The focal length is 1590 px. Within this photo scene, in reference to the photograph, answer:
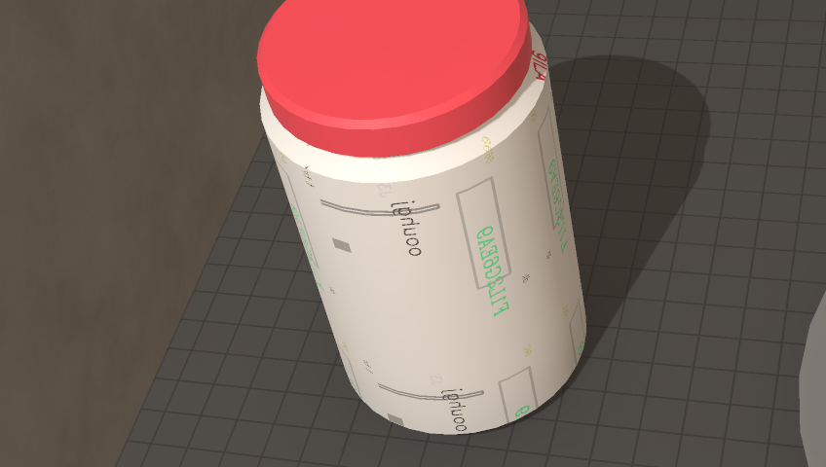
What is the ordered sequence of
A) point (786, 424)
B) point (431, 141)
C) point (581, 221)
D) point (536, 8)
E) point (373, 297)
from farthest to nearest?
point (536, 8)
point (581, 221)
point (786, 424)
point (373, 297)
point (431, 141)

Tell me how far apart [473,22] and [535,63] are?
0.023 metres

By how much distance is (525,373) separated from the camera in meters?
0.534

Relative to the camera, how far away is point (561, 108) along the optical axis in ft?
2.164

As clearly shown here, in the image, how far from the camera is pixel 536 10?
27.80 inches

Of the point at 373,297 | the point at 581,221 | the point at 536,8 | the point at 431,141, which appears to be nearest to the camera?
the point at 431,141

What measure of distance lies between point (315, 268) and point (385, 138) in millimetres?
83

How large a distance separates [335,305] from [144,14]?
1.006 ft

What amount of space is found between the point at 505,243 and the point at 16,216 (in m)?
0.276

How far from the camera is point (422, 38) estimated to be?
1.539 ft

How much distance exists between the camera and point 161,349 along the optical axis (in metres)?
0.823

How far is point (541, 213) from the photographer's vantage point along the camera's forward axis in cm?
49.6

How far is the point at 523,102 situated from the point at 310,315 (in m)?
0.170

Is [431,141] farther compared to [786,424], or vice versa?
[786,424]

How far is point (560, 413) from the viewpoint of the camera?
55.4 centimetres

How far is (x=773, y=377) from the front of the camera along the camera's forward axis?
0.548m

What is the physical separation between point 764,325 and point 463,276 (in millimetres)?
133

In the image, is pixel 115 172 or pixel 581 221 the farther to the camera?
pixel 115 172

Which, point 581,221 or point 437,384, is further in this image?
point 581,221

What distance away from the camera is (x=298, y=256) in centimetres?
62.8

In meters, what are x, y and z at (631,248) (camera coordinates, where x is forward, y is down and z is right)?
(0.600, 0.006, 0.083)

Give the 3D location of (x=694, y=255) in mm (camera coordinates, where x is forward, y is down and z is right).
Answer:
(592, 8, 105)

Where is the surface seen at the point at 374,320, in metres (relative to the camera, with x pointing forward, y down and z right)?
(0.512, 0.028, -0.012)
